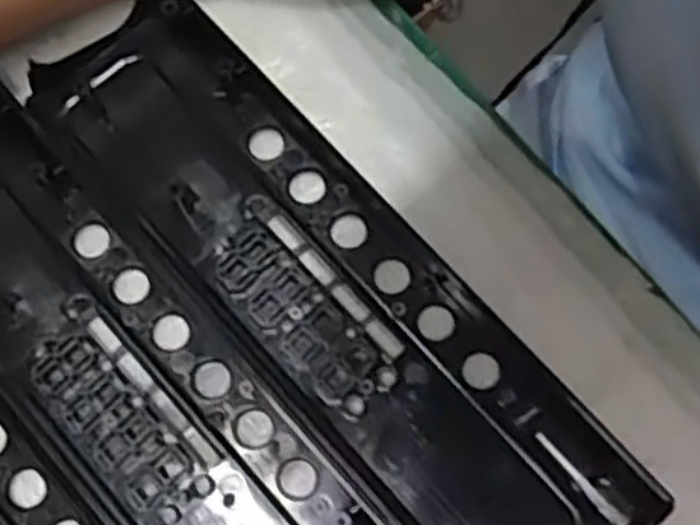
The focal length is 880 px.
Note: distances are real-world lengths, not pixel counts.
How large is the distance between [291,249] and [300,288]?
14mm

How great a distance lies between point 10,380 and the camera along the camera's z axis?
0.30 meters

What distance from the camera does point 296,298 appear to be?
29.8cm

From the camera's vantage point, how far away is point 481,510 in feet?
0.91

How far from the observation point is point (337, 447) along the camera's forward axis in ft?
0.92

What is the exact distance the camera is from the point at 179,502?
0.28 meters

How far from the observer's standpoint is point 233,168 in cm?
31.1

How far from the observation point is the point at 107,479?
28.3cm

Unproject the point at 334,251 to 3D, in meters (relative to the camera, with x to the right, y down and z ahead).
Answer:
(-0.005, -0.004, 0.304)

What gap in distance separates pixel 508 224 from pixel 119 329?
139mm

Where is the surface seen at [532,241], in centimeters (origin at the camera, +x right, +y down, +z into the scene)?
(6.3, -0.7, 30.6)

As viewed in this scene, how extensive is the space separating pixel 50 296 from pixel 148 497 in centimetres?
7.7

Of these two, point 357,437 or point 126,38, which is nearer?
point 357,437

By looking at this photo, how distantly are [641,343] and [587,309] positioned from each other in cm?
2.1

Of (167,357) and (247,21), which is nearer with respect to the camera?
(167,357)

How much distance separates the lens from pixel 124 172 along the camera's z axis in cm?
31.1

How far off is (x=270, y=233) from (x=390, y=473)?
9.1cm

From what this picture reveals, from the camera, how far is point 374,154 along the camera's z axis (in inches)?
12.39

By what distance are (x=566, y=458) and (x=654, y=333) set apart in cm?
5.5

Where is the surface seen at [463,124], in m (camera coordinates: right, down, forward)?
(0.041, -0.049, 0.318)
